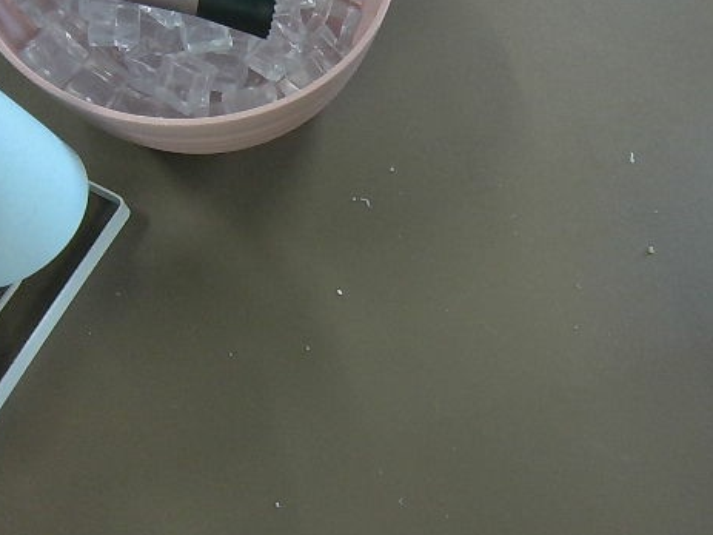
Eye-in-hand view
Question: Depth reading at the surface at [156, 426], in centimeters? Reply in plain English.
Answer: The estimated depth of the surface at [156, 426] from the camera is 36.2 centimetres.

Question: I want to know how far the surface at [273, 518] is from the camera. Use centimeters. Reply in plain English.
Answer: From the lens, the surface at [273, 518] is about 35.1 centimetres away.

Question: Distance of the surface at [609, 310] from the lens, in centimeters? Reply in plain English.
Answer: The surface at [609, 310] sits 39.2 centimetres from the camera.

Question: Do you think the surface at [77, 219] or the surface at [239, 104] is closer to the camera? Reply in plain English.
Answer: Of the two, the surface at [77, 219] and the surface at [239, 104], the one nearest the camera is the surface at [77, 219].

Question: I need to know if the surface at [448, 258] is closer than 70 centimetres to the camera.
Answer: Yes.

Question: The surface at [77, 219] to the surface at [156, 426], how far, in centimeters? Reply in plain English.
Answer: Going straight from the surface at [77, 219] to the surface at [156, 426] covers 11.7 centimetres.

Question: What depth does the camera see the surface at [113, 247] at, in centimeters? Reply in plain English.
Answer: The surface at [113, 247] lies at roughly 38.9 centimetres from the camera.

